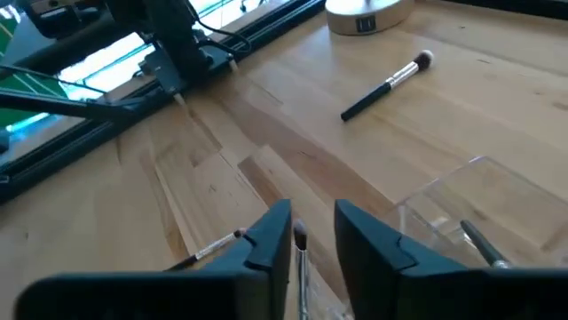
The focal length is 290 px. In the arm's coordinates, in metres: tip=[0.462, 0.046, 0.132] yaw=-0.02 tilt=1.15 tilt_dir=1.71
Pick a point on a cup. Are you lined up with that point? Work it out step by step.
Cup: pixel (461, 200)
Going straight down, the gripper lands at: (371, 313)
Error right in the picture ~ 0.087 m
Error up in the picture ~ 0.077 m
Picture right, in the arm's axes = (cos(yaw), sin(yaw)) = (cos(-0.02), sin(-0.02)) = (1.000, -0.020)
Picture up, in the arm's axes = (-sin(yaw), cos(yaw)) = (0.020, 1.000)
Move = error right * picture right + error up * picture up = 0.087 * (1.000, -0.020) + 0.077 * (0.020, 1.000) = (0.089, 0.075) m
New position = tip + move = (0.462, 0.046) + (0.089, 0.075) = (0.551, 0.121) m
Length of the move = sqrt(0.089**2 + 0.075**2) = 0.116 m
Lined up (within 0.02 m)? 0.116 >= 0.02, so no
